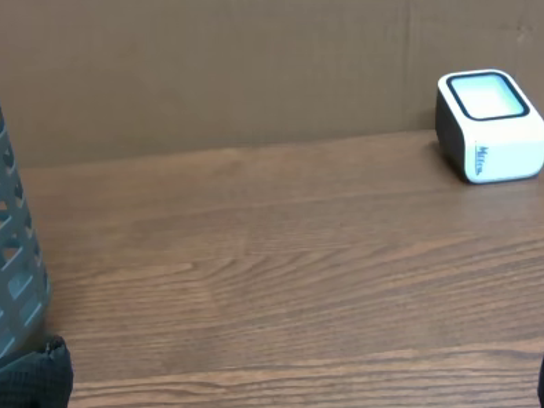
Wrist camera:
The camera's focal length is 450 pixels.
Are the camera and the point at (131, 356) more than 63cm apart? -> No.
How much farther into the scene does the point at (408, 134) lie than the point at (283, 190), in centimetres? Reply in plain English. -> The distance from the camera to the point at (408, 134) exceeds that to the point at (283, 190) by 10.1cm.
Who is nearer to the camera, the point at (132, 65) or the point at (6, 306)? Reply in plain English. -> In the comparison between the point at (132, 65) and the point at (6, 306), the closer to the camera is the point at (6, 306).
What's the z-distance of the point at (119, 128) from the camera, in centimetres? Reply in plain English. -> The distance from the camera to the point at (119, 128) is 62.6cm.
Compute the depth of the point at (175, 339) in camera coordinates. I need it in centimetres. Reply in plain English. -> The photo places the point at (175, 339) at a depth of 32.9cm.
